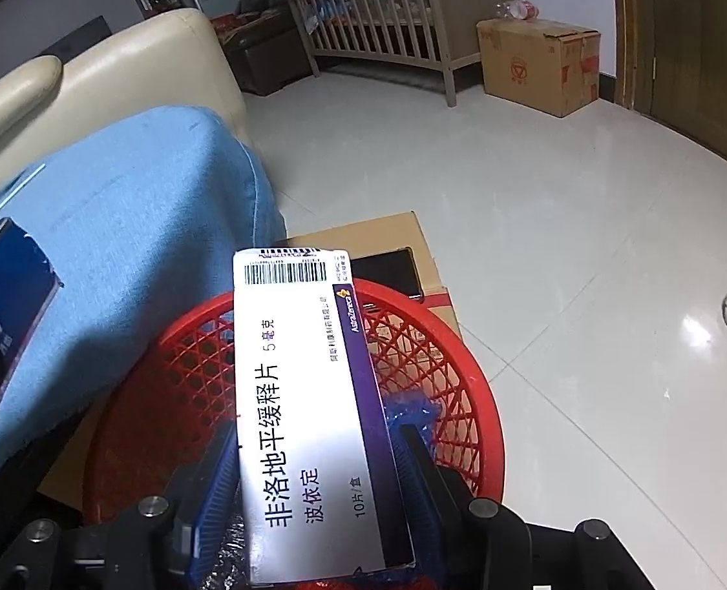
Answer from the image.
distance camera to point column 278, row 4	264 cm
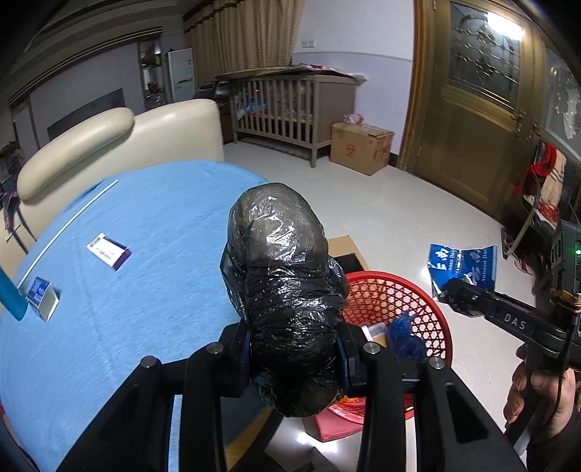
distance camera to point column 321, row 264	10 cm
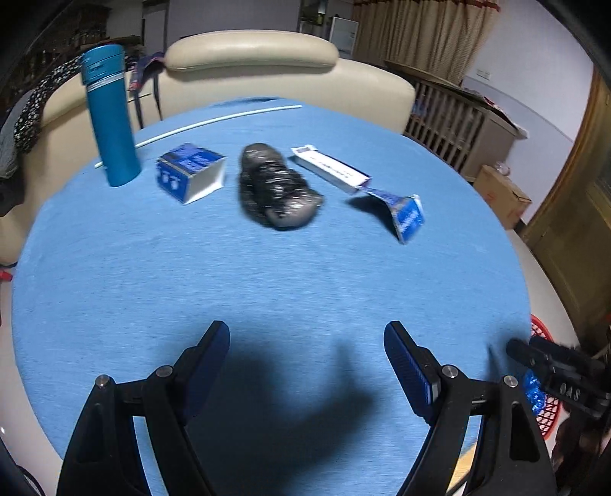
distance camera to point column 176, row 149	26 cm
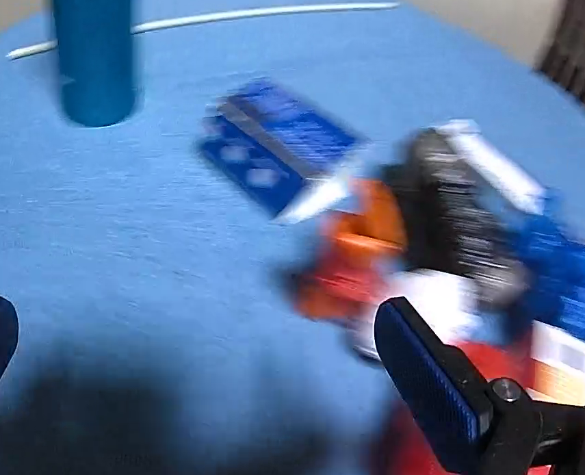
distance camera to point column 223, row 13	44 cm
